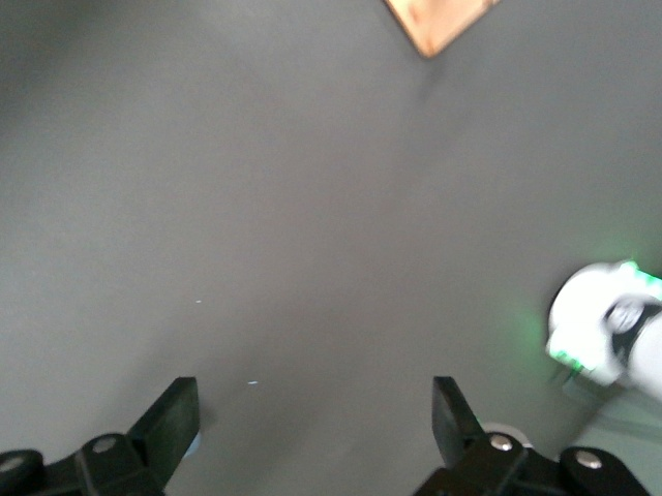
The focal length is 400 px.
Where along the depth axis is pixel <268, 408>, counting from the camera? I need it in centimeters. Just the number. 61.9
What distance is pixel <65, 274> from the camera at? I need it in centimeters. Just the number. 51.9
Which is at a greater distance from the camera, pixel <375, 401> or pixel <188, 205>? pixel <375, 401>
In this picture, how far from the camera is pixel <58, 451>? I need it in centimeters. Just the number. 57.6
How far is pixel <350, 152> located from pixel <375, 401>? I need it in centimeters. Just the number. 39.7
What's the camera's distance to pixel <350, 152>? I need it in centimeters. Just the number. 54.3
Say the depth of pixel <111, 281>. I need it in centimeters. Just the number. 53.1
